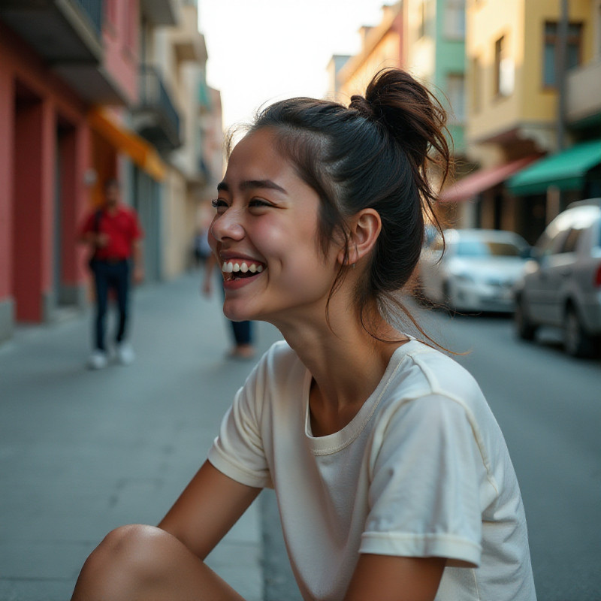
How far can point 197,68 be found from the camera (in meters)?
43.1

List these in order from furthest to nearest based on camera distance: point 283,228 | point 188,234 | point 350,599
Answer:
point 188,234 > point 283,228 > point 350,599

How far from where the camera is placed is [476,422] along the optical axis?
147 centimetres

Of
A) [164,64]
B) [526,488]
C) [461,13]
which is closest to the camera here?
[526,488]

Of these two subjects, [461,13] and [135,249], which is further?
[461,13]

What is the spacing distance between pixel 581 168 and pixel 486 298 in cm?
541

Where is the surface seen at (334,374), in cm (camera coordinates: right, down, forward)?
(8, 18, 193)

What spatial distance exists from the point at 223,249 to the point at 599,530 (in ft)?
9.48

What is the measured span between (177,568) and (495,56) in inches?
1019

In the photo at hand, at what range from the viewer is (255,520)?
12.6 feet

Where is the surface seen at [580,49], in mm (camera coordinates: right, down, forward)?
(7685, -6901, 22328)

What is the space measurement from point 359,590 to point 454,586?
29 cm

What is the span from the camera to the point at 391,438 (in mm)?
1488

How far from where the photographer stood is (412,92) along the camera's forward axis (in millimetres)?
1973

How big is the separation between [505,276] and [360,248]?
1328 centimetres

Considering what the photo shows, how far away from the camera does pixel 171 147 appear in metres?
27.2

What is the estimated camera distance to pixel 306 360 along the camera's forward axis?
1.97 m

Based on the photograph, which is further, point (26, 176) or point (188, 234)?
point (188, 234)

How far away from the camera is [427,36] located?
33.9 metres

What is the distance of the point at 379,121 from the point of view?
6.25ft

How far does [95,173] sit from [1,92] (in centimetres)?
637

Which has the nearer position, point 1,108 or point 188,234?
point 1,108

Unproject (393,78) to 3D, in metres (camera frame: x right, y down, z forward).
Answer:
(0.23, -0.55, 2.01)
